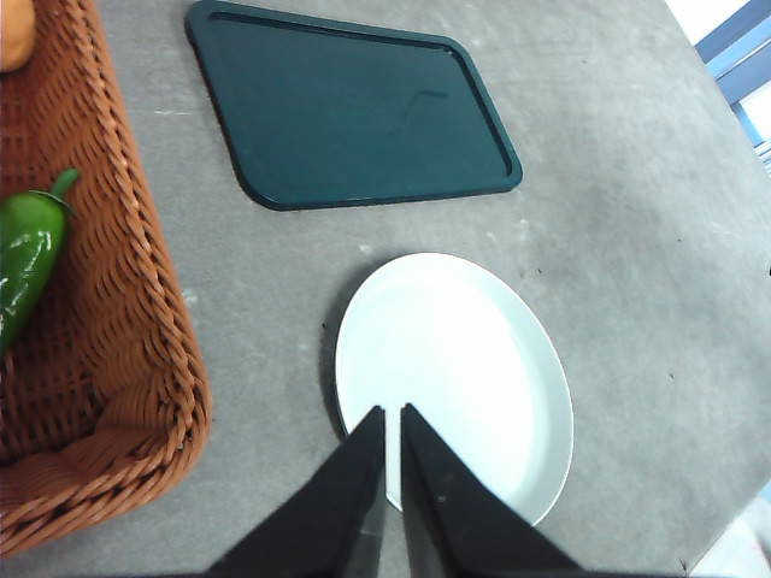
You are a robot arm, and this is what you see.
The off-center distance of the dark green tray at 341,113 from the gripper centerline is 4.1 cm left.
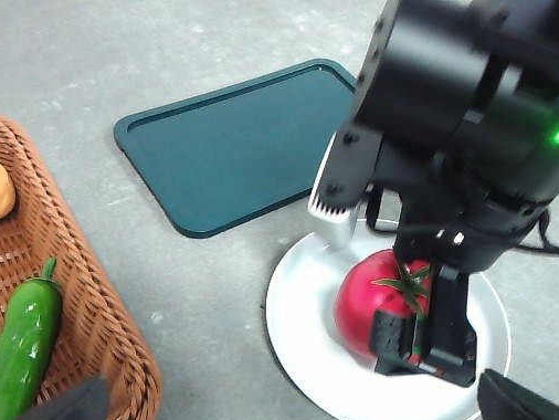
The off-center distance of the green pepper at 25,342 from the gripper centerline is 16.8 cm left.
